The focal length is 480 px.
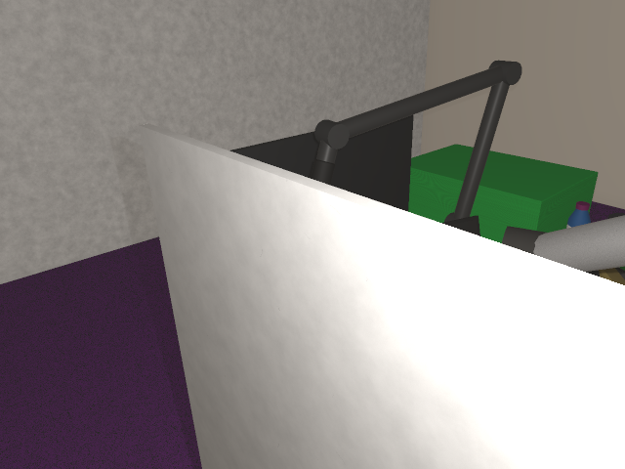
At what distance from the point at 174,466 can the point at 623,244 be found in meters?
1.75

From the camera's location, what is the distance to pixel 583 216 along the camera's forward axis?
46.94 inches

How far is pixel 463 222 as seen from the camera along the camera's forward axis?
129.4 cm

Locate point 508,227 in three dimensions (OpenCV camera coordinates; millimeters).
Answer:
(355, -13, 871)

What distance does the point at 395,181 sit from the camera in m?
1.70

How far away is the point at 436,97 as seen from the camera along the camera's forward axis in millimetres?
1278

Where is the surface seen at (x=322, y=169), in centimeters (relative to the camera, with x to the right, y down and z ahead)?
(2.6, -16.2, 119.8)

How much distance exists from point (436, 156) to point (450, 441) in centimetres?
240.7

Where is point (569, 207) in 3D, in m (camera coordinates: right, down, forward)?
(1.227, -0.128, 2.292)

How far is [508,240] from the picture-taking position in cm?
84.3

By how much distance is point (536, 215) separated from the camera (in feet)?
6.88

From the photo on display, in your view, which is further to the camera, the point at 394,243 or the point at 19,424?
the point at 19,424

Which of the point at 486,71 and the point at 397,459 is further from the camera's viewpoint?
the point at 486,71

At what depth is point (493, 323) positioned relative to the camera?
15.71 inches

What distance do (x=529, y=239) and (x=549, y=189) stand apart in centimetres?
155.1

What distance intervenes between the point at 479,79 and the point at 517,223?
3.438ft

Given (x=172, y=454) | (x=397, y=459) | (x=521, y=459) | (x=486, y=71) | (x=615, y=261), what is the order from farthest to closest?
(x=172, y=454), (x=486, y=71), (x=615, y=261), (x=397, y=459), (x=521, y=459)

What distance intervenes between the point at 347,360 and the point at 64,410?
2.03m

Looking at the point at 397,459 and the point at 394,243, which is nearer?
the point at 394,243

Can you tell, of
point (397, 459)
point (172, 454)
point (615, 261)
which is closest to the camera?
point (397, 459)

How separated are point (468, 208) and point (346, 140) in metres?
0.50

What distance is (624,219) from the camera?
0.70 meters

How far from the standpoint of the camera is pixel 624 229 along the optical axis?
0.69m
